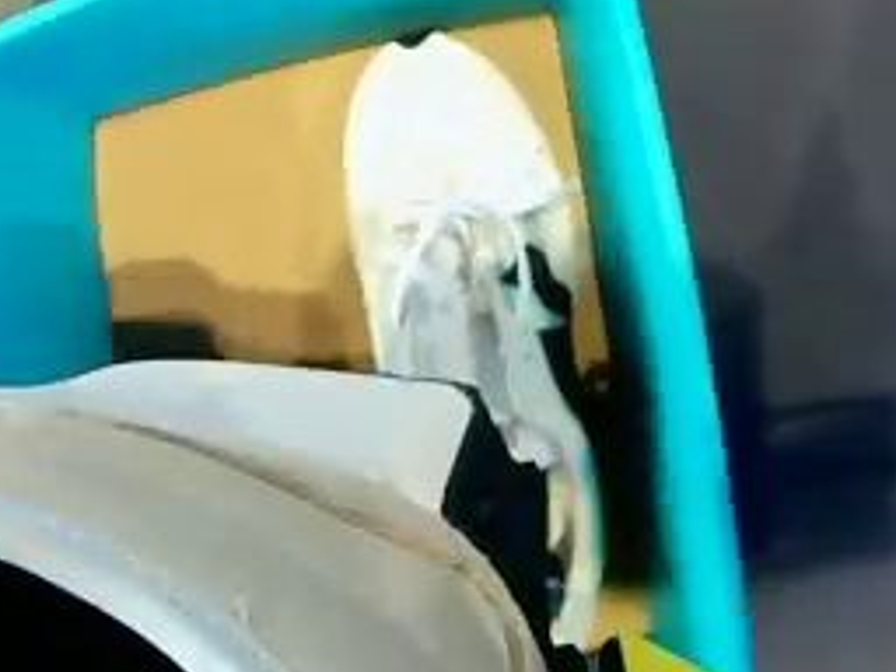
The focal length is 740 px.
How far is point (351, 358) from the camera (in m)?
0.378
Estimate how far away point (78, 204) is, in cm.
34.0
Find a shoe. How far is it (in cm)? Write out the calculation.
Location: (463, 204)
Opposite edges: (374, 357), (565, 333)
Span in the image = sqrt((565 - 374)^2 + (357 - 333)^2) = 193 px
Real span ≈ 8.1 cm
Distance from the camera = focal length * real span / span in the image = 740 * 8.1 / 193 = 31.1 cm
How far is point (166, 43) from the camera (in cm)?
29.4
